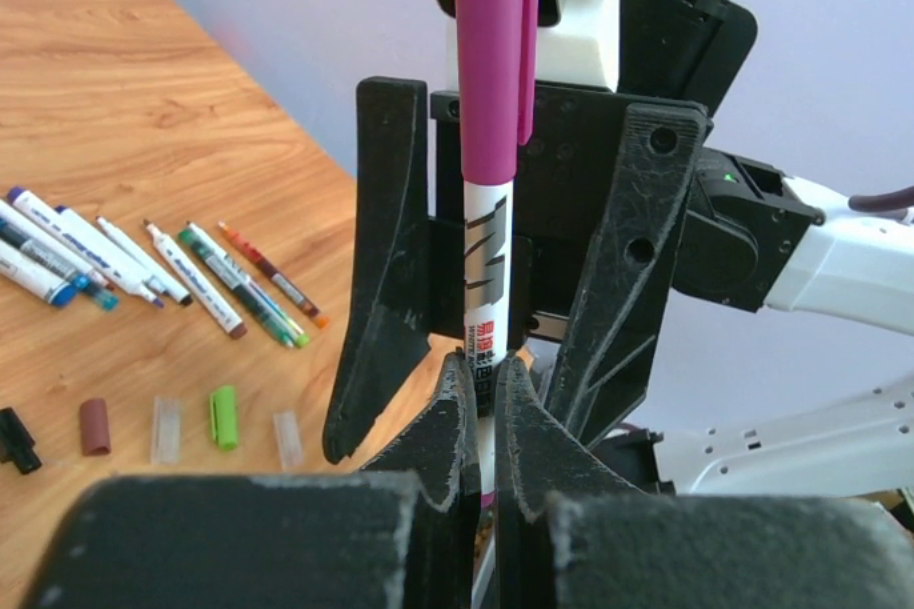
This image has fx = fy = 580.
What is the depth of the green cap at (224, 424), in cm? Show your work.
Actual span: about 4.2 cm
Opposite edges: (221, 387), (226, 449)
Span in the image = sqrt((226 - 221)^2 + (449 - 387)^2) = 62 px
Distance from the camera = focal length * actual span / span in the image = 580 * 4.2 / 62 = 39.3 cm
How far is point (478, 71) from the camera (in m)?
0.099
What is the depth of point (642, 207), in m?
0.165
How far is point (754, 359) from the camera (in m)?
0.685
